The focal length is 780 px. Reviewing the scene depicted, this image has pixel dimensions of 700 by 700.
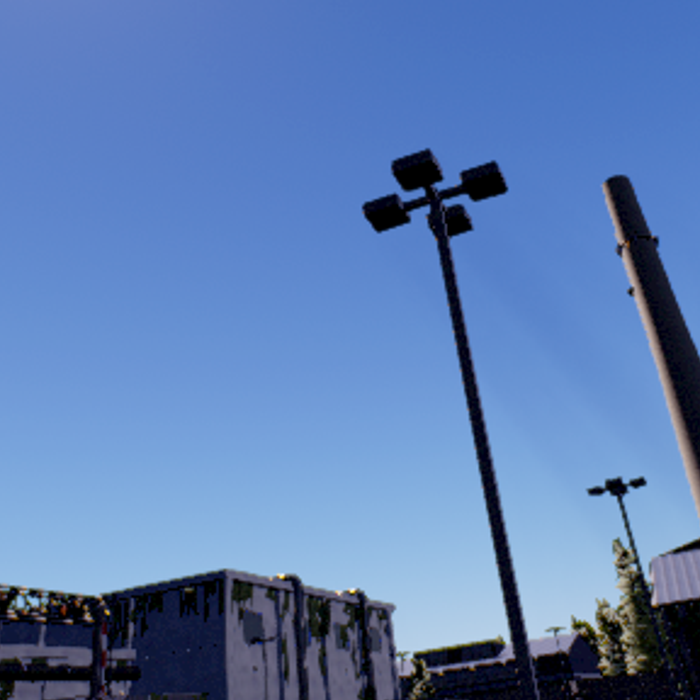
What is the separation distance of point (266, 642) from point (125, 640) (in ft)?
41.7

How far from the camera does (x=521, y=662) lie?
10.3 metres

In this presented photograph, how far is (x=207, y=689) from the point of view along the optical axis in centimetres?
7192

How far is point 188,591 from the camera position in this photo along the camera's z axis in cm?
7553

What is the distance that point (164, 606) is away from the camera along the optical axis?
2999 inches

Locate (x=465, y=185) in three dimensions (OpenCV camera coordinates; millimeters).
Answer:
(1967, -2858, 12708)

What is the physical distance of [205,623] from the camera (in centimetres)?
7397

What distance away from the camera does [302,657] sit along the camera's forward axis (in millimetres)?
81202

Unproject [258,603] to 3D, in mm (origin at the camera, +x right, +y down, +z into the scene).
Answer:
(-8332, 22690, 79243)

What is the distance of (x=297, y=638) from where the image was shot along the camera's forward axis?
3224 inches

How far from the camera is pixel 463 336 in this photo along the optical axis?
39.3 feet

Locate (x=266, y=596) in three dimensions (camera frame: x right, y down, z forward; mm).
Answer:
(-7809, 22484, 80778)

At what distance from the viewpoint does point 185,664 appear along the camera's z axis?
241ft
